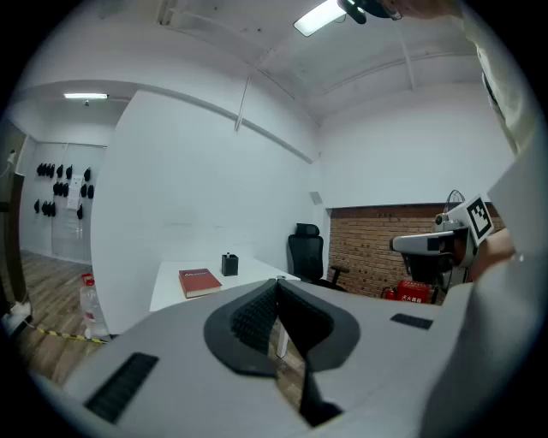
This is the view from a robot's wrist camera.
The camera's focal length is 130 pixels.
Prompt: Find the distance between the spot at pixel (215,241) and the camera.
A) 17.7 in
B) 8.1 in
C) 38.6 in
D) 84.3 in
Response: C

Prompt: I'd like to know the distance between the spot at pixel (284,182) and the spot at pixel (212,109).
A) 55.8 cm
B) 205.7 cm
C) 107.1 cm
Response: C

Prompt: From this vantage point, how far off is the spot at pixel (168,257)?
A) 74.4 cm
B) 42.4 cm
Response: A

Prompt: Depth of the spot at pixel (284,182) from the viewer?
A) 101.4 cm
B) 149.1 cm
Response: B

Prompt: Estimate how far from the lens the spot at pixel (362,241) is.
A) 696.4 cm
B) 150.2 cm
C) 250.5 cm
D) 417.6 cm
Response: B

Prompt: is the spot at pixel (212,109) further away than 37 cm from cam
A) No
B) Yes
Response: B

